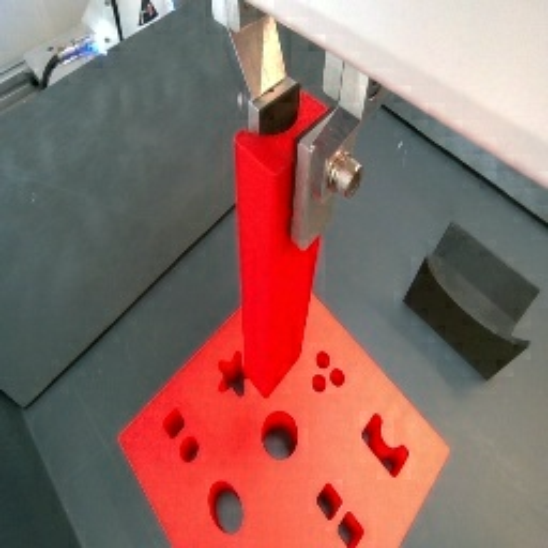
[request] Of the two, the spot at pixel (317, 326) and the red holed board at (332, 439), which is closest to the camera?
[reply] Closer: the red holed board at (332, 439)
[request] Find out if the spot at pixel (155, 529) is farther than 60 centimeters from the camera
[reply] no
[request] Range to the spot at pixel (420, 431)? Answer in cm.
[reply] Maybe 32.7 centimeters.
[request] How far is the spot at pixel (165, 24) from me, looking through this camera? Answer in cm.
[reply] The depth is 39.7 centimeters.
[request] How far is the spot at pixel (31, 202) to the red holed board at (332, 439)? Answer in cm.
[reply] The distance is about 35.1 centimeters.
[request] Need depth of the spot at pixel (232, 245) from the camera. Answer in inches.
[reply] The depth is 19.0 inches.
